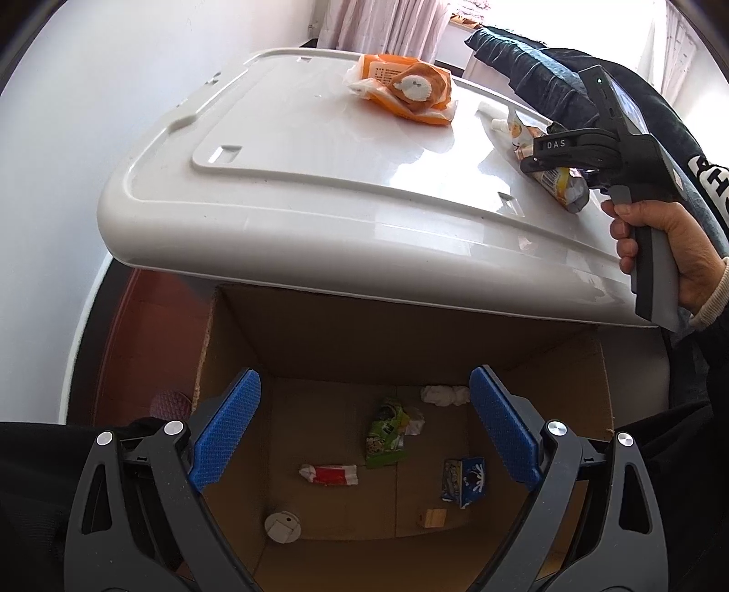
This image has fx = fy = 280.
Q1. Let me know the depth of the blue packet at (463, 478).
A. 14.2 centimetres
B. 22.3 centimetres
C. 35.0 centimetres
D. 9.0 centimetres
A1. C. 35.0 centimetres

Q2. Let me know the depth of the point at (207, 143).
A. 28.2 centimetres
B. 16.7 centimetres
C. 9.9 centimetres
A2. B. 16.7 centimetres

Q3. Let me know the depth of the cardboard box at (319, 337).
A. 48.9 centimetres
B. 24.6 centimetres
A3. B. 24.6 centimetres

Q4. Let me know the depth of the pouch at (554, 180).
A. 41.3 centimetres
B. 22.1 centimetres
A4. B. 22.1 centimetres

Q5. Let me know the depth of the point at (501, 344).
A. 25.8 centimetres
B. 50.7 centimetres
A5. A. 25.8 centimetres

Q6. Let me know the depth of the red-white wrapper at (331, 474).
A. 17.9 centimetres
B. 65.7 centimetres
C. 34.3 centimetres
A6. C. 34.3 centimetres

